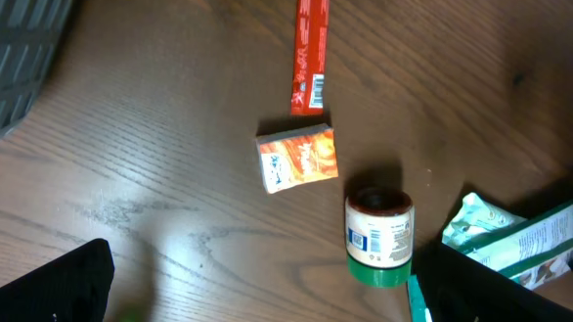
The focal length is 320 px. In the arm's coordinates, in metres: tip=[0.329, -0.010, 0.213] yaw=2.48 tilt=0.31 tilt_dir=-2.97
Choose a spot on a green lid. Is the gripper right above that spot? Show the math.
Green lid: pixel (375, 277)
Going straight down, the gripper lands at: (213, 128)
Offset right in the image ≈ 0.154 m
Offset up in the image ≈ -0.145 m
Image right, in the arm's axes = (cos(yaw), sin(yaw)) = (cos(2.48), sin(2.48)) = (-0.789, 0.614)
Image up, in the arm's axes = (-sin(yaw), cos(yaw)) = (-0.614, -0.789)
Move = offset right × image right + offset up × image up = 0.154 × (-0.789, 0.614) + (-0.145) × (-0.614, -0.789) = (-0.032, 0.209) m
Goal = tip + move = (0.329, -0.010) + (-0.032, 0.209) = (0.297, 0.199) m
Distance to move = √((-0.032)² + 0.209²) = 0.211 m
Lined up (within 0.02 m)? 0.211 ≥ 0.02, so no
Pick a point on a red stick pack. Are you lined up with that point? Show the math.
Red stick pack: pixel (313, 5)
Going straight down, the gripper lands at: (213, 128)
Offset right in the image ≈ 0.092 m
Offset up in the image ≈ 0.115 m
Image right, in the arm's axes = (cos(yaw), sin(yaw)) = (cos(2.48), sin(2.48)) = (-0.789, 0.614)
Image up, in the arm's axes = (-sin(yaw), cos(yaw)) = (-0.614, -0.789)
Move = offset right × image right + offset up × image up = 0.092 × (-0.789, 0.614) + 0.115 × (-0.614, -0.789) = (-0.143, -0.034) m
Goal = tip + move = (0.329, -0.010) + (-0.143, -0.034) = (0.186, -0.044) m
Distance to move = √((-0.143)² + (-0.034)²) = 0.147 m
Lined up (within 0.02 m)? 0.147 ≥ 0.02, so no
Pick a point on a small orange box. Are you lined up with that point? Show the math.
Small orange box: pixel (297, 151)
Going straight down, the gripper lands at: (213, 128)
Offset right in the image ≈ 0.076 m
Offset up in the image ≈ -0.017 m
Image right, in the arm's axes = (cos(yaw), sin(yaw)) = (cos(2.48), sin(2.48)) = (-0.789, 0.614)
Image up, in the arm's axes = (-sin(yaw), cos(yaw)) = (-0.614, -0.789)
Move = offset right × image right + offset up × image up = 0.076 × (-0.789, 0.614) + (-0.017) × (-0.614, -0.789) = (-0.050, 0.060) m
Goal = tip + move = (0.329, -0.010) + (-0.050, 0.060) = (0.279, 0.050) m
Distance to move = √((-0.050)² + 0.060²) = 0.078 m
Lined up (within 0.02 m)? 0.078 ≥ 0.02, so no
